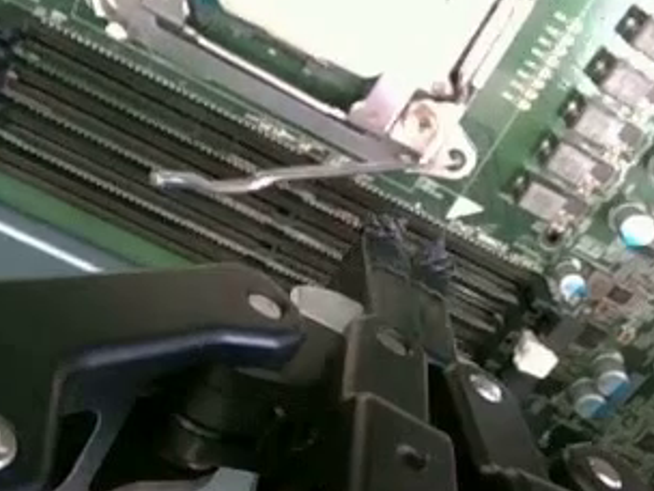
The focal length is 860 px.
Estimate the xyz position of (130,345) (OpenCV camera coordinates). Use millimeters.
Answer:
(-21, 11, 92)

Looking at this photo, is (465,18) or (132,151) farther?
(132,151)

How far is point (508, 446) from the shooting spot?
0.359 ft

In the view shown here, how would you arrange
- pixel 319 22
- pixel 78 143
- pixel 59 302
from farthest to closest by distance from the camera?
pixel 78 143, pixel 319 22, pixel 59 302

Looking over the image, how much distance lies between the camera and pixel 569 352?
224mm

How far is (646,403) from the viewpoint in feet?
0.761

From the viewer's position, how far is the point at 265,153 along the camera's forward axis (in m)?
0.202

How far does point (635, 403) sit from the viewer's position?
0.761ft

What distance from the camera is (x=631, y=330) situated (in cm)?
22.1

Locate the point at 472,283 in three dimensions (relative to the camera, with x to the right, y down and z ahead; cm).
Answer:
(3.6, 1.0, 21.5)

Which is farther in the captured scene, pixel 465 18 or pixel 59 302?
pixel 465 18

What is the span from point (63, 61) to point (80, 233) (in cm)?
4.3

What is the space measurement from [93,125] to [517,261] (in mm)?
106

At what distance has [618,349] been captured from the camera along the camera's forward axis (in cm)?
22.4

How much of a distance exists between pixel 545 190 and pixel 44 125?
115 mm

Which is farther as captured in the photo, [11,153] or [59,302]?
[11,153]

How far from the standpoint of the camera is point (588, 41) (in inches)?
7.44

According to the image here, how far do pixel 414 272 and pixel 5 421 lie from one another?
90 millimetres

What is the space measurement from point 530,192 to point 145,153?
0.089 m

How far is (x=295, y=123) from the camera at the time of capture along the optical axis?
0.199 metres

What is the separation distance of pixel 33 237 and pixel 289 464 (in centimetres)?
12.5

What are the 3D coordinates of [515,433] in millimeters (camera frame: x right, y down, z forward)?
(26, 26, 114)

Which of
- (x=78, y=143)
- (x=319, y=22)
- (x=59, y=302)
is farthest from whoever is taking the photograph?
(x=78, y=143)
